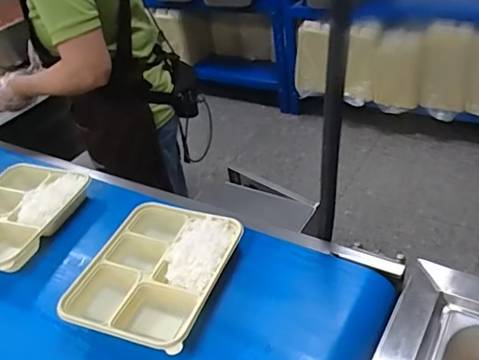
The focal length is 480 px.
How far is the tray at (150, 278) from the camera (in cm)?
75.0
